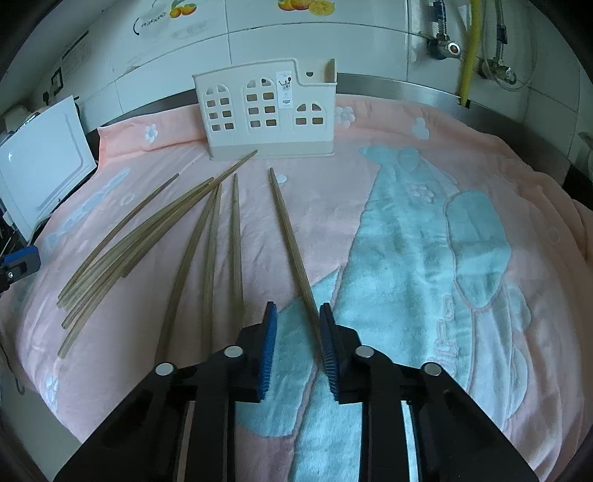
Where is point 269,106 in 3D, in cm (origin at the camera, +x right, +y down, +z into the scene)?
(-3.4, -18.8, 25.1)

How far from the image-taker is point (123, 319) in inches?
5.49

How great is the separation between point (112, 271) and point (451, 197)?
1.277ft

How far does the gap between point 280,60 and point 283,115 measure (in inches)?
3.06

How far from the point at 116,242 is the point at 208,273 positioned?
0.150 metres

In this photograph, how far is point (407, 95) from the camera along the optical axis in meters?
0.302

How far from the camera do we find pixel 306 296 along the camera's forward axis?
0.151 metres

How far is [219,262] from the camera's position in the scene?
0.175m

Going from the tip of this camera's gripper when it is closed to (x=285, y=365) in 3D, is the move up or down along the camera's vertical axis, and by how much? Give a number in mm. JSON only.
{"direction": "down", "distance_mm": 29}

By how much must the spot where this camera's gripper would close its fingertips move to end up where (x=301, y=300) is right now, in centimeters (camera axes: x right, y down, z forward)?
(0.3, -0.4, 2.1)

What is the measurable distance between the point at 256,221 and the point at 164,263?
3.69 inches

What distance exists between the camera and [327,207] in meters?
0.217

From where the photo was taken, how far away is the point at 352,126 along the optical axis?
14.09 inches

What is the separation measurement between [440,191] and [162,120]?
0.532 meters

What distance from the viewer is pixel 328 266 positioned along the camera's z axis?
0.169 m

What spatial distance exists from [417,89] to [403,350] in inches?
16.52

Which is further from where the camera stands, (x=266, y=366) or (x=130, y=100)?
(x=130, y=100)

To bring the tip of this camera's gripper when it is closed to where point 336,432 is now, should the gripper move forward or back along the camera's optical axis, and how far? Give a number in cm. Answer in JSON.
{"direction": "back", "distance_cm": 3.8}

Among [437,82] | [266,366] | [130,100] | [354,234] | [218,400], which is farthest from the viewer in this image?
[130,100]

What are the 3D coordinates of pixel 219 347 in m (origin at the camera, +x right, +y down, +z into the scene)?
(-0.047, 0.059, 0.126)

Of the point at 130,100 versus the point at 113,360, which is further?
the point at 130,100

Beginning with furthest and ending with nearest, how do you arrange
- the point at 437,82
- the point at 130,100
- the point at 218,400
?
the point at 130,100
the point at 437,82
the point at 218,400

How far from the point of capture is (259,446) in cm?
8.7

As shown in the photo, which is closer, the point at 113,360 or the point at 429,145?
the point at 113,360

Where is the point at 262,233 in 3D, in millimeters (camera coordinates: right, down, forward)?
(-29, -17, 196)

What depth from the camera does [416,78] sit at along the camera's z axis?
0.950ft

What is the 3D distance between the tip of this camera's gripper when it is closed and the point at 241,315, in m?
0.039
